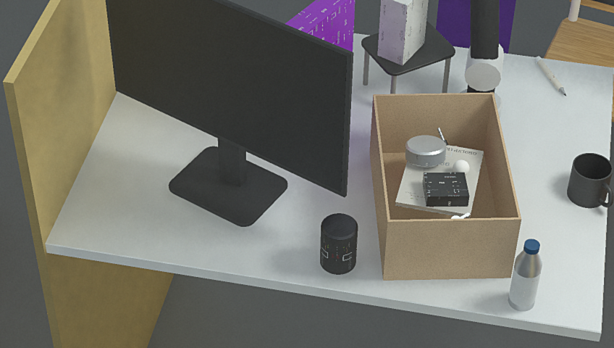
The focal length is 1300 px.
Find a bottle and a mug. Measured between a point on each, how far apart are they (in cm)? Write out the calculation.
Bottle: pixel (526, 277), depth ≈ 250.9 cm
Mug: pixel (591, 181), depth ≈ 273.5 cm
Gap across the image ≈ 25.3 cm
Depth gap = 273.5 - 250.9 = 22.6 cm
Straight-line distance = sqrt(gap across the image^2 + depth gap^2) = sqrt(25.3^2 + 22.6^2) = 33.9 cm
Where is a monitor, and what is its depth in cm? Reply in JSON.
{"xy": [237, 97], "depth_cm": 261.5}
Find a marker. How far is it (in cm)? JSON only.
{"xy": [549, 75], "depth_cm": 309.0}
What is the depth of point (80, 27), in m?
2.712
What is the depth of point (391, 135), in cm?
286.7
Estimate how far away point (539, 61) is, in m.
3.126
